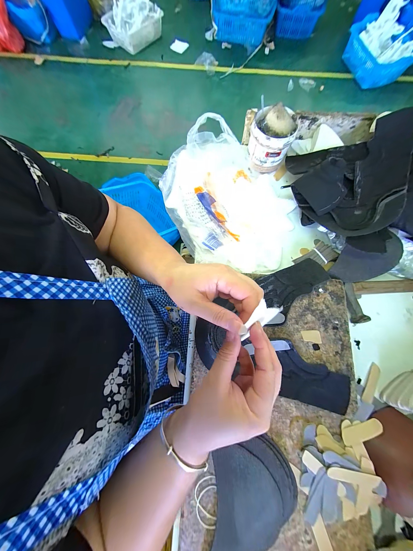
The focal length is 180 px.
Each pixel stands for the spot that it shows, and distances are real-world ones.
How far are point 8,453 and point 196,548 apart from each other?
1.135ft

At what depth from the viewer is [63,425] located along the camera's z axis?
141 mm

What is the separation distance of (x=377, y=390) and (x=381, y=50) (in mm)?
2802

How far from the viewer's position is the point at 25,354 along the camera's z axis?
13.2 cm

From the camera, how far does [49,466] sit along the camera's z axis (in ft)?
0.44

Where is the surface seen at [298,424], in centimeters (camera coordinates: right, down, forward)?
(15.7, 25.4, 30.3)

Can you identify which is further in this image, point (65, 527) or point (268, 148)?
point (268, 148)

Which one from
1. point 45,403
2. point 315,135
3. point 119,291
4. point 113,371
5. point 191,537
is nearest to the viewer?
point 45,403

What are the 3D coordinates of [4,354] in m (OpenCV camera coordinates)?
(-0.141, 0.055, 0.124)

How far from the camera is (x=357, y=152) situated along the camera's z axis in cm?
39.3

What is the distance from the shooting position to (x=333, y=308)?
35.2cm

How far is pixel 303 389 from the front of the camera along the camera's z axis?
1.018ft

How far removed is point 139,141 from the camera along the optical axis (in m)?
1.47

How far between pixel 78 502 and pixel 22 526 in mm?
45

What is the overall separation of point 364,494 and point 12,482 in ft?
1.48

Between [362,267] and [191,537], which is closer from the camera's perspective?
[191,537]

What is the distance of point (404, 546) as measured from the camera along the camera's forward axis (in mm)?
270

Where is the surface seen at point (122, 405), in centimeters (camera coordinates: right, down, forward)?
(-9.1, 14.0, 19.2)

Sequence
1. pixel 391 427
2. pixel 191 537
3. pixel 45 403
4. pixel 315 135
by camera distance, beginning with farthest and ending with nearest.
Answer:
1. pixel 315 135
2. pixel 391 427
3. pixel 191 537
4. pixel 45 403

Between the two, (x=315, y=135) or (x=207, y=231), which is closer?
(x=207, y=231)

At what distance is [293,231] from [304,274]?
0.12 metres

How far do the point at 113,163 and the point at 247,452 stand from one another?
5.936 feet

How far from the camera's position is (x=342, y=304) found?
0.35 meters
